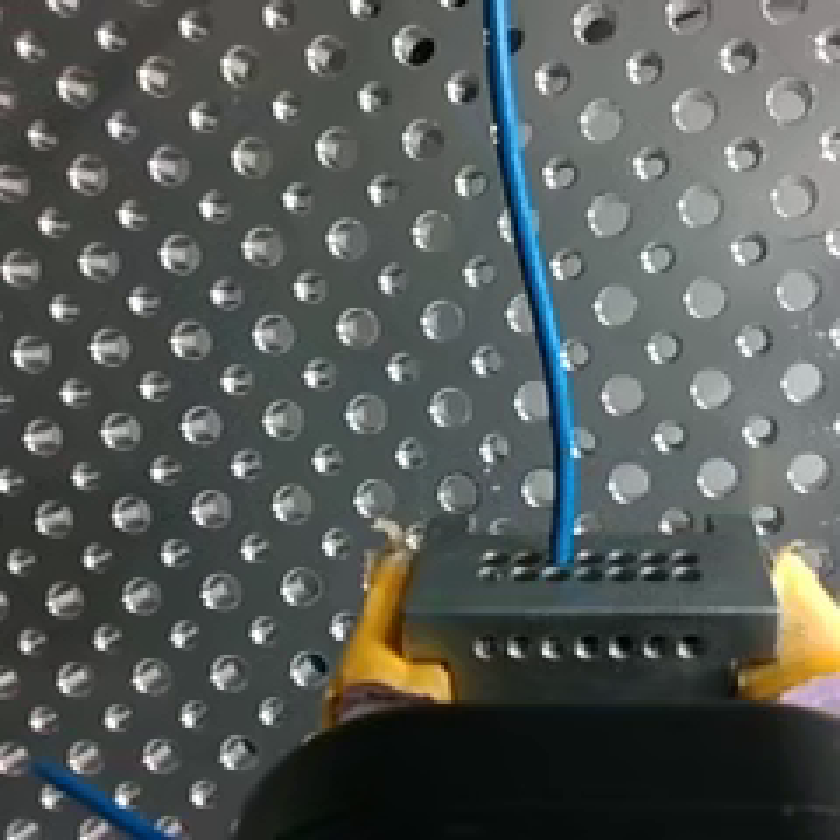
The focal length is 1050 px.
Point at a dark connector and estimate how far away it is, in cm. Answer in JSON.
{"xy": [596, 610], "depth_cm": 11.6}
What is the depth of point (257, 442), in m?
0.249
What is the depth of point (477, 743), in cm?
8.0
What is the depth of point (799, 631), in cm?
12.0
